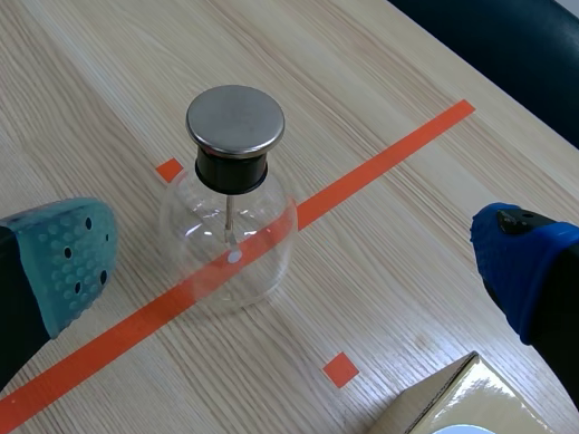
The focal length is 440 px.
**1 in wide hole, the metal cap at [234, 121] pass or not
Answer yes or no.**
No.

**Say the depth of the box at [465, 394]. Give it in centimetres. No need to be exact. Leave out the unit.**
22

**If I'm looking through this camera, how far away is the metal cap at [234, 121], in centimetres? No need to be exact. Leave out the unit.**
22

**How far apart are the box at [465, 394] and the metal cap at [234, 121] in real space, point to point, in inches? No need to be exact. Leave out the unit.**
7

